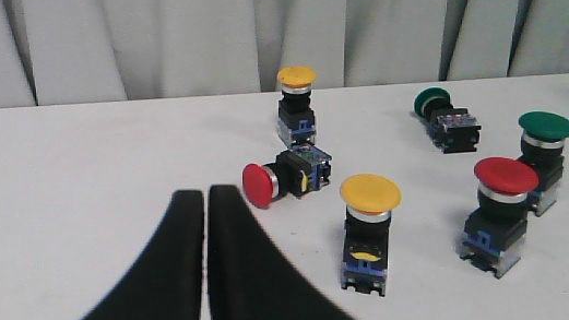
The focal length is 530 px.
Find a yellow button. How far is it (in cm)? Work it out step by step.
Pixel: (368, 193)
Edges: (341, 193), (400, 193)
Apparent size = 400 − 341 = 59 px
Actual size ≈ 3.6 cm
Depth = focal length × actual size ÷ apparent size = 530 × 3.6 ÷ 59 = 32.3 cm
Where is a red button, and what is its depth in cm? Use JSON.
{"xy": [509, 177], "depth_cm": 35.5}
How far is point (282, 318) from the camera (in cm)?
6.8
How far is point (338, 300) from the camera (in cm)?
36.2
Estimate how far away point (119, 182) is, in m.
0.51
